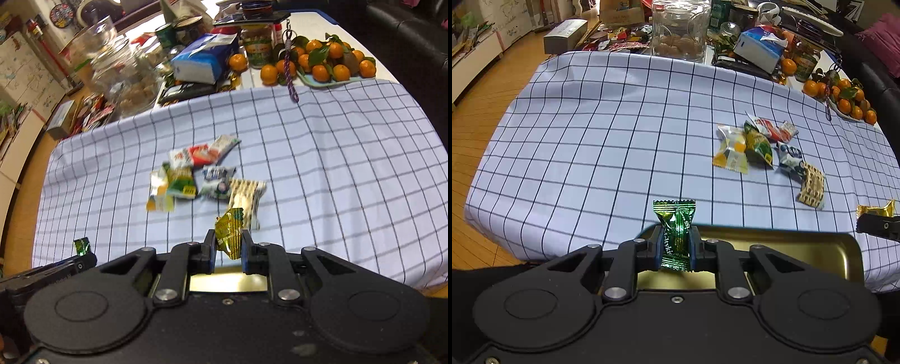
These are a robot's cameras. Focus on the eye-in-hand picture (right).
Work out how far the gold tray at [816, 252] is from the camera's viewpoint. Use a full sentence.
Relative to the camera, the gold tray at [816, 252] sits at a depth of 0.219 m.
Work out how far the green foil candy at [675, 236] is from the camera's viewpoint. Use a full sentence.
Relative to the camera, the green foil candy at [675, 236] sits at a depth of 0.141 m.
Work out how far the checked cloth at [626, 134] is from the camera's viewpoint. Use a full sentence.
Relative to the camera, the checked cloth at [626, 134] sits at a depth of 0.305 m.
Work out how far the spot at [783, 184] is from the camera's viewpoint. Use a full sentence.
Relative to the camera, the spot at [783, 184] sits at a depth of 0.278 m.
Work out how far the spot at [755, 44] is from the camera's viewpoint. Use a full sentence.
Relative to the camera, the spot at [755, 44] sits at a depth of 0.354 m.
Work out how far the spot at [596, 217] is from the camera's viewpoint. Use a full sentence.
Relative to the camera, the spot at [596, 217] sits at a depth of 0.237 m.
